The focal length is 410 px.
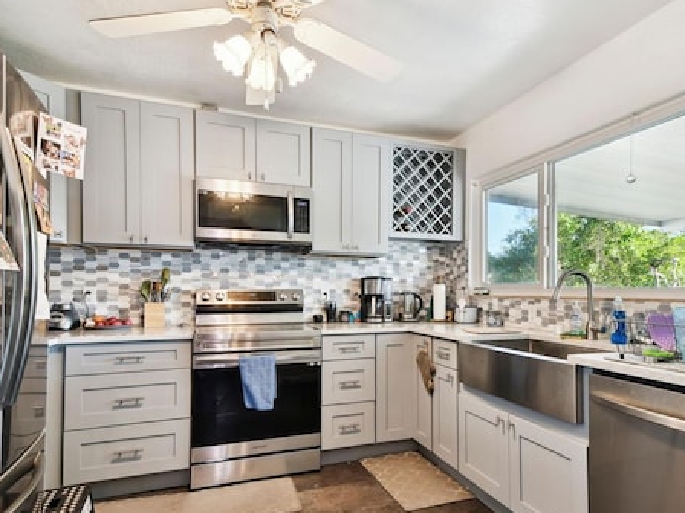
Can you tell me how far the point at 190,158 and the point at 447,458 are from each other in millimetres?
2563

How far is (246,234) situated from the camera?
2.87 metres

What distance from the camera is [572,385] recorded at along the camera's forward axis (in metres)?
1.50

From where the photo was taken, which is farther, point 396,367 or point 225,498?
point 396,367

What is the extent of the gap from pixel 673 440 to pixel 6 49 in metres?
3.50

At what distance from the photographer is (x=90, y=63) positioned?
257 cm

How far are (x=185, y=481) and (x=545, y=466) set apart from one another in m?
2.02

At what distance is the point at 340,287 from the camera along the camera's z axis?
11.3ft

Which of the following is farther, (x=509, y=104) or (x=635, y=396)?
(x=509, y=104)

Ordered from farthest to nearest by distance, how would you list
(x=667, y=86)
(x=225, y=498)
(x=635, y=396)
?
1. (x=225, y=498)
2. (x=667, y=86)
3. (x=635, y=396)

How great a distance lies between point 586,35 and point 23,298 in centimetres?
263

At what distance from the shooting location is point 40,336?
60.4 inches

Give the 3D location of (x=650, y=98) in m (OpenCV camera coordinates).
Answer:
(1.48, -0.75, 1.91)

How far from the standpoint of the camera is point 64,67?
263cm

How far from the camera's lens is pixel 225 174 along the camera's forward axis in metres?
2.95

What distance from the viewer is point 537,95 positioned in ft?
8.57

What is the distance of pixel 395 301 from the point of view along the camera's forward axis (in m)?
3.58

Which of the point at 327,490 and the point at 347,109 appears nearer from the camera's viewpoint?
the point at 327,490

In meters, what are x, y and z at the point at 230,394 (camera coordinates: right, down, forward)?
(-0.67, 0.84, 2.47)

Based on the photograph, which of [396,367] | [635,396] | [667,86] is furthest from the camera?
[396,367]

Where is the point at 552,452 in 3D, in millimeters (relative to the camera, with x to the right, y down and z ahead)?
(878, 821, 1596)

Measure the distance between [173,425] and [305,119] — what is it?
7.66 feet

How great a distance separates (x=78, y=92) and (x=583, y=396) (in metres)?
3.23
